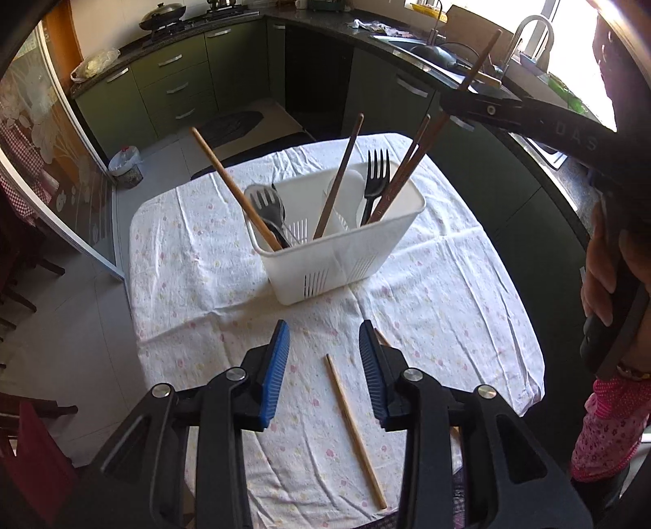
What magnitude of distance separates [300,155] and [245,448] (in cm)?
46.3

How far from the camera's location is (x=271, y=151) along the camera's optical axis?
4.539 feet

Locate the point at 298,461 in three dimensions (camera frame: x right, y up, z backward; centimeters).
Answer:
(-2.9, -23.2, -23.2)

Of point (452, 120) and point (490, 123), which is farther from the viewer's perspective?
point (452, 120)

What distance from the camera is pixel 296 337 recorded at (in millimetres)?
296

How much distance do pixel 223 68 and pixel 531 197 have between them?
1758 millimetres

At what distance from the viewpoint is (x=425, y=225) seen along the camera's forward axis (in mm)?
380

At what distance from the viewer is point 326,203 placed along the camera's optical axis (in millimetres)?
207

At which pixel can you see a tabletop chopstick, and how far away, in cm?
(352, 424), 25.3 cm

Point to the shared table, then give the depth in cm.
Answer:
(447,285), 33.9 cm

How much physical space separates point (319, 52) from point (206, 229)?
1067 millimetres

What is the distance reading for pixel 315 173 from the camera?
0.647 ft

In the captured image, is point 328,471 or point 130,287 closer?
point 328,471

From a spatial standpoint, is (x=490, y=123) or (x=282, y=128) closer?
(x=490, y=123)

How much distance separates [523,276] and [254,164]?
0.783 m

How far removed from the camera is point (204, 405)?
0.064 metres

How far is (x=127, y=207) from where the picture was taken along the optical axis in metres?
1.179

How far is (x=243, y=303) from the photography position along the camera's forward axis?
0.999 ft

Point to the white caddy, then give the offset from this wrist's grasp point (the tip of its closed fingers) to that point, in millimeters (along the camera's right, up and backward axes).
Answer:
[345, 260], offset (21, 40, -99)

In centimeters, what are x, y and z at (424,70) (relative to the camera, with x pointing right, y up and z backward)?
(30.1, 58.0, -52.6)
